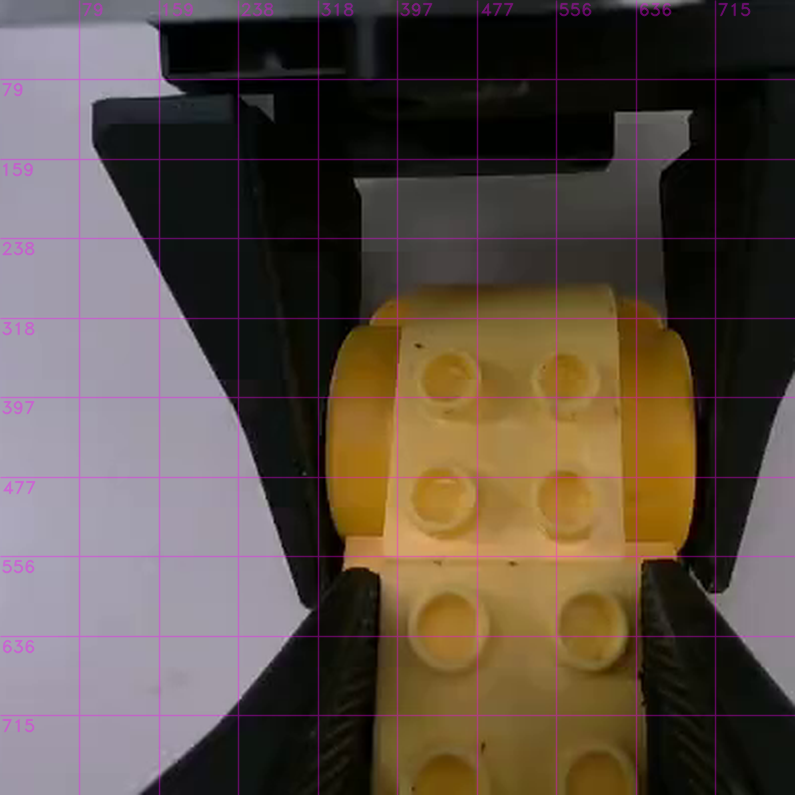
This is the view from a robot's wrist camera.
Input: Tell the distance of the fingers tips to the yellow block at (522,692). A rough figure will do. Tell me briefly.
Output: The yellow block at (522,692) is located 9 millimetres from the end effector's fingertips.
